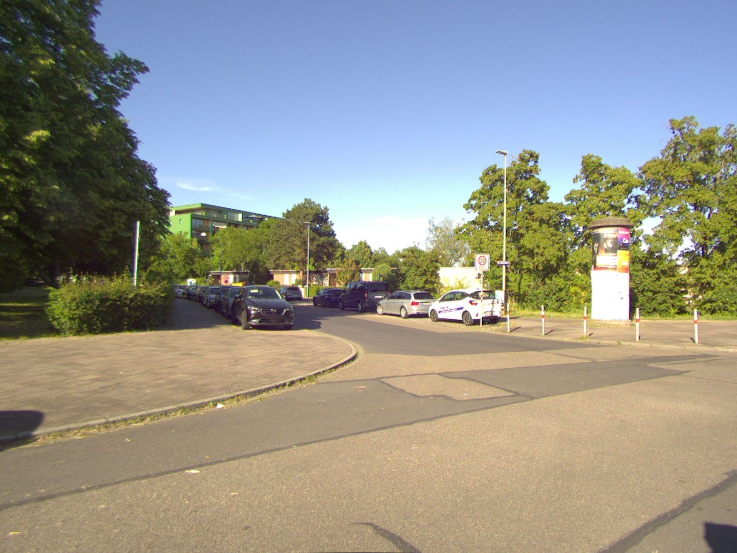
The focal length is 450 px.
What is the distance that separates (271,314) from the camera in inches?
616

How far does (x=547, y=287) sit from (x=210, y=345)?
68.2 ft

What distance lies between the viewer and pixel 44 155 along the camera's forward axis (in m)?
13.9

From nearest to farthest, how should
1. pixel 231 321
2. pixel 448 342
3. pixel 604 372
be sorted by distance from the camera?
pixel 604 372 < pixel 448 342 < pixel 231 321

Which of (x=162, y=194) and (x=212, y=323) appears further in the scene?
(x=162, y=194)

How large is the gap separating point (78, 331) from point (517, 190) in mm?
23489

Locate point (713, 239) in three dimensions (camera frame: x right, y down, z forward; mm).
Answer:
(18580, -1890, 24564)

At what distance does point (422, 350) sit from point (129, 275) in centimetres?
922

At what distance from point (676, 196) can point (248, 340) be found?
23.5 meters

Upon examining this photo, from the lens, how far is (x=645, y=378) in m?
7.71

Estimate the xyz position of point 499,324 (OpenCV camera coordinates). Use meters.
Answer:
(5.07, 1.78, 17.61)

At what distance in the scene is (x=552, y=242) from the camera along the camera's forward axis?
2498 cm

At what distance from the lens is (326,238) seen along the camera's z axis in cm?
6025

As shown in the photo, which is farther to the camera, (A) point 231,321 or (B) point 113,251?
(A) point 231,321

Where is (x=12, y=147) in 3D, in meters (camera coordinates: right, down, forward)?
(-9.04, -3.14, 11.47)

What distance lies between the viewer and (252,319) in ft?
50.7

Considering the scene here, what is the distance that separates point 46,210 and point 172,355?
7.47m

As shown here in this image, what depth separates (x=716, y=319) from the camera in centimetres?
2009

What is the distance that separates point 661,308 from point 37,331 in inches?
1028

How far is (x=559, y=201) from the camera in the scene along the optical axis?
1034 inches

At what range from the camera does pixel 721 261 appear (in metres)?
23.1

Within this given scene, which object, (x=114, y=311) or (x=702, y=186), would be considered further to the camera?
(x=702, y=186)

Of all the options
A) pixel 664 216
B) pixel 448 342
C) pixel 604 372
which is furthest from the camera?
pixel 664 216
